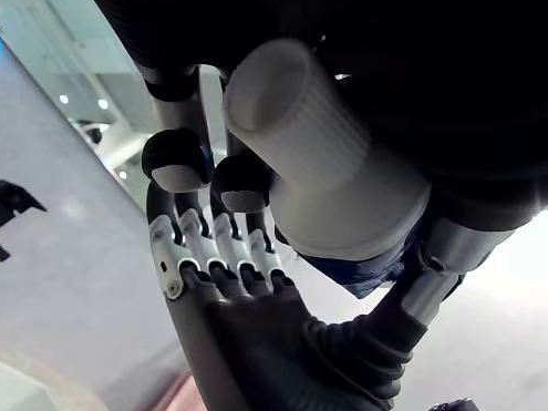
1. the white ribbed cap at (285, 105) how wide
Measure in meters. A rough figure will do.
Approximately 0.02 m
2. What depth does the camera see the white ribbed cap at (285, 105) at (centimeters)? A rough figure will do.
Approximately 6 cm
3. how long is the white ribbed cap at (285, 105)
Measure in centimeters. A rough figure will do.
Approximately 3 cm
